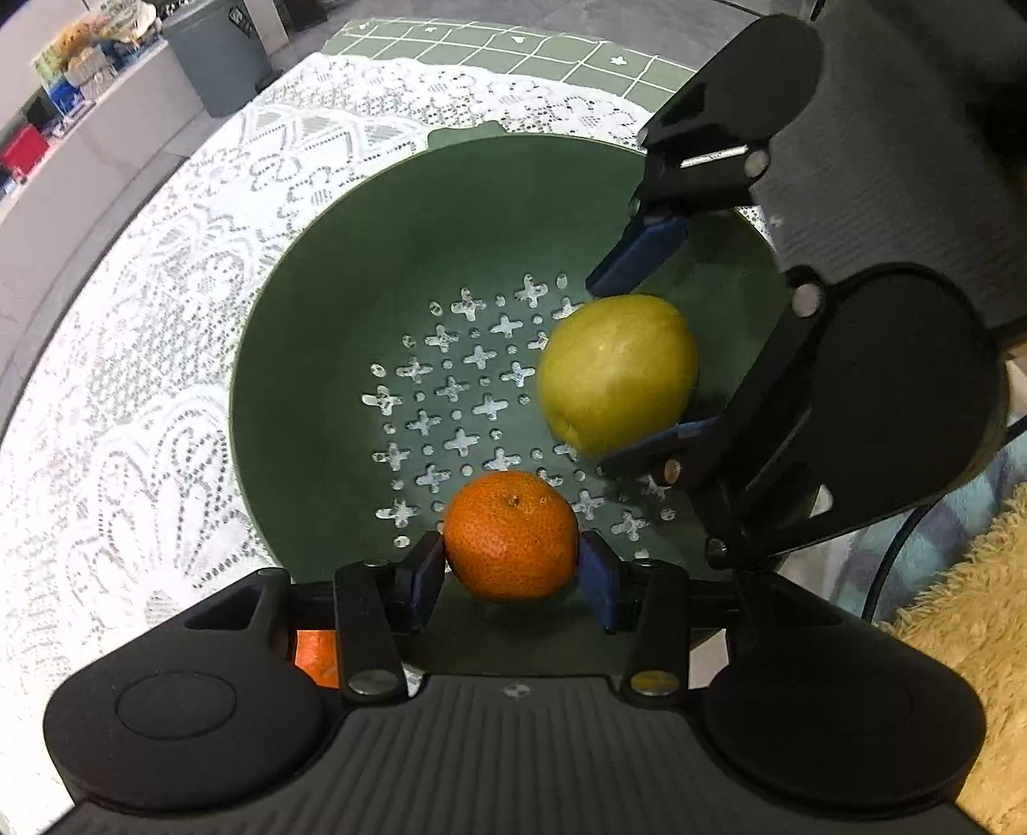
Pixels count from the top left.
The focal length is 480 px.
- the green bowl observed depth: 21 centimetres.
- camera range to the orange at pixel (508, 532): 13 centimetres.
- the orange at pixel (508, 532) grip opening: 4 centimetres.
